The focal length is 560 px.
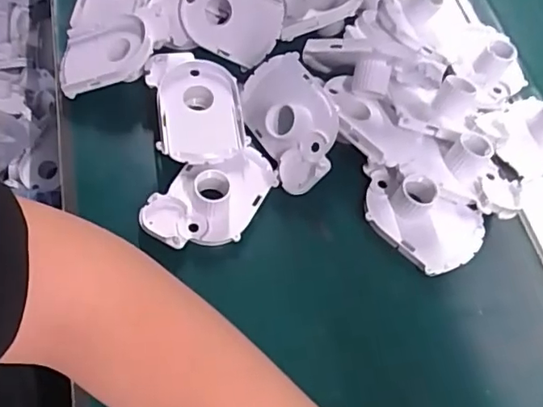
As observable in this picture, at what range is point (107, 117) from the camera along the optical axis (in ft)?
1.482

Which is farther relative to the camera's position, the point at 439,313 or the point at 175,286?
the point at 439,313

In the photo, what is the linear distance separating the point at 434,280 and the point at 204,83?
0.230m

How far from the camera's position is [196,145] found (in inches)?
16.38

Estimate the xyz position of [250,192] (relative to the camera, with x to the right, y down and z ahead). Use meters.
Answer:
(-0.018, -0.008, 0.418)

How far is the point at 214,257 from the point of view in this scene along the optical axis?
0.398 m

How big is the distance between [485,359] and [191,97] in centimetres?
29.0

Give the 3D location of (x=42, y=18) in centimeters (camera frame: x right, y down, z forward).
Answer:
(-30.0, -24.2, 69.4)

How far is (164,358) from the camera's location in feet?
0.886

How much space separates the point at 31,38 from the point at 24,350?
546 mm

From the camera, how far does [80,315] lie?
26.4 centimetres

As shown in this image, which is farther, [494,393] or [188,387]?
[494,393]

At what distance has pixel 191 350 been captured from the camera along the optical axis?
272 mm

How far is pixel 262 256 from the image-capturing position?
40.3 centimetres

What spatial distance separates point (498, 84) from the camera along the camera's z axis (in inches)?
19.71

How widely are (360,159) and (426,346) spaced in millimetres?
146

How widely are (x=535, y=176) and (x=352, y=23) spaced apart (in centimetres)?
19.5

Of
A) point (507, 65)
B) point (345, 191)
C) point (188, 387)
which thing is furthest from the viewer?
point (507, 65)

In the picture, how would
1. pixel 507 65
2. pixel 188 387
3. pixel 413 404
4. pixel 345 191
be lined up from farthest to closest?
1. pixel 507 65
2. pixel 345 191
3. pixel 413 404
4. pixel 188 387

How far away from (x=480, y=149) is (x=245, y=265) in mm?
200

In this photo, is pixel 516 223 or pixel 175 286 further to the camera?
pixel 516 223

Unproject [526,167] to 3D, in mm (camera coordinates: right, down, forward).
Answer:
(202, -29, 473)

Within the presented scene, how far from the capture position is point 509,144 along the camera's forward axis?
0.472 meters
